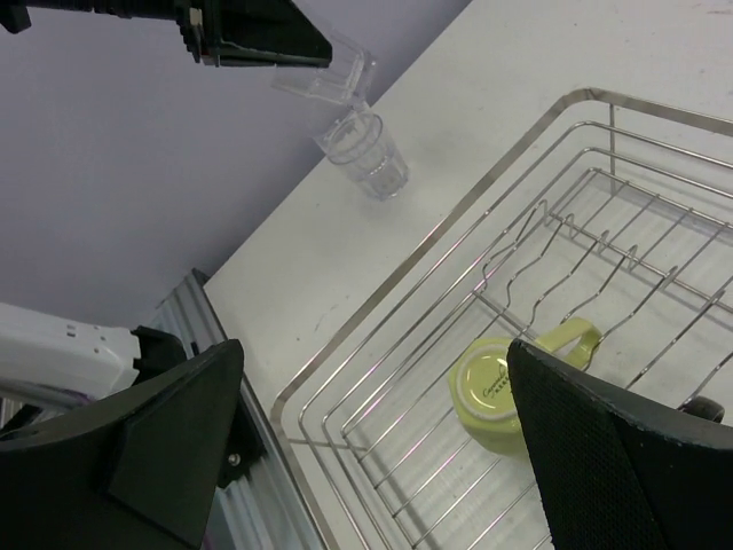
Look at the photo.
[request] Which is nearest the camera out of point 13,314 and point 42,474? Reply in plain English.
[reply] That would be point 42,474.
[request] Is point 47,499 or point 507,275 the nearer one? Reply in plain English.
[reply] Point 47,499 sits closer.
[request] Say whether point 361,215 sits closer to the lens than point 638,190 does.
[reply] no
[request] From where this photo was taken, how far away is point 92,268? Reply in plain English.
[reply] Roughly 0.694 m from the viewpoint.
